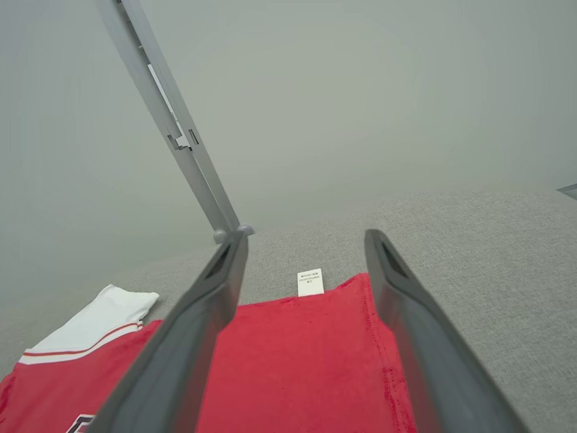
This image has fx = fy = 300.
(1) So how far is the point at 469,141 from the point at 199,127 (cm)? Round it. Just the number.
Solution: 64
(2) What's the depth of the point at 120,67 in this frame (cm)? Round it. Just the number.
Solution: 60
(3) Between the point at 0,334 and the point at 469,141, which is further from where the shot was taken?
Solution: point at 469,141
